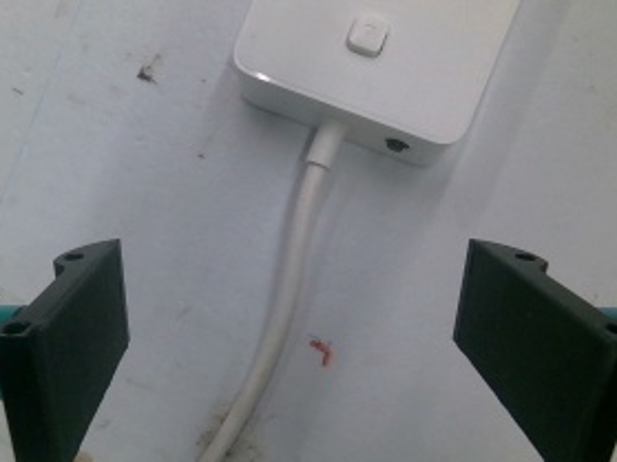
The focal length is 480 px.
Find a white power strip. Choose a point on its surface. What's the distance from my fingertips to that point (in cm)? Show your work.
Where the fingertips would meet: pixel (291, 297), depth ~ 11.4 cm
White power strip: pixel (379, 65), depth ~ 16.4 cm
Forward = object depth - fingertip depth = 16.4 - 11.4 = 5.0 cm
Right of the fingertips ~ 3.5 cm
Down from the fingertips ~ -7.6 cm
Total distance = sqrt(forward**2 + right**2 + down**2) = sqrt(5.0**2 + 3.5**2 + (-7.6)**2) = 9.7 cm
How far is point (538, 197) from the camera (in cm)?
18.5
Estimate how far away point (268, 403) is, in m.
0.193
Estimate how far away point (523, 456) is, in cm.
18.2
